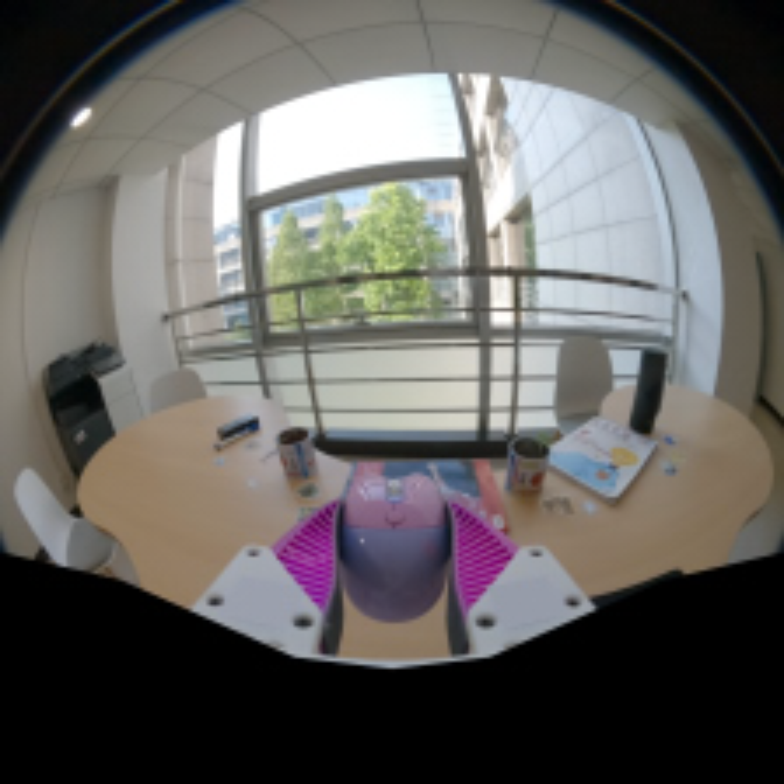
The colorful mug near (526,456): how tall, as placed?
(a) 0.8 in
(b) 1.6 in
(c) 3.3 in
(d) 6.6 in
(c)
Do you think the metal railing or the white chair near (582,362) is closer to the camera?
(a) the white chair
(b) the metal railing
(a)
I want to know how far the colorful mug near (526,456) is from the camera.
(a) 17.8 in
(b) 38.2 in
(a)
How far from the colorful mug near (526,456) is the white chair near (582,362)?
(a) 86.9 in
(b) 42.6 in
(b)
